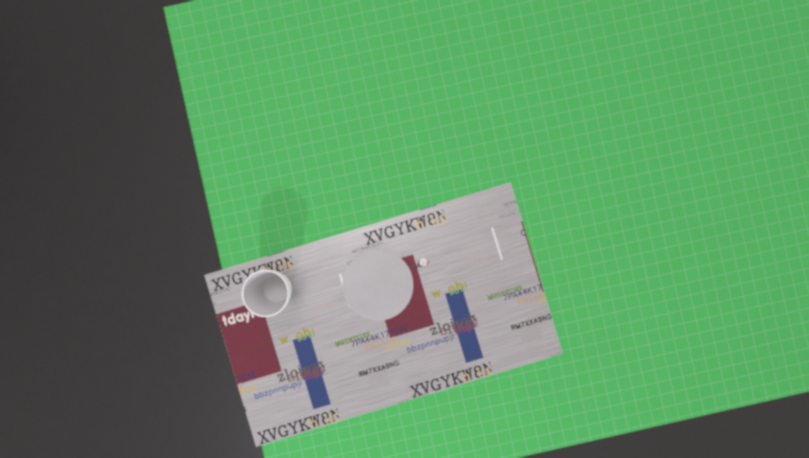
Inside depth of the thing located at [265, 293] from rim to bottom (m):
0.087 m
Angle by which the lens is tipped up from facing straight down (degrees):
1°
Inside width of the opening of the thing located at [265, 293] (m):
0.057 m
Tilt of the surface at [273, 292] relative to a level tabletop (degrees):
0°
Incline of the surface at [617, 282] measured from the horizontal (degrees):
0°
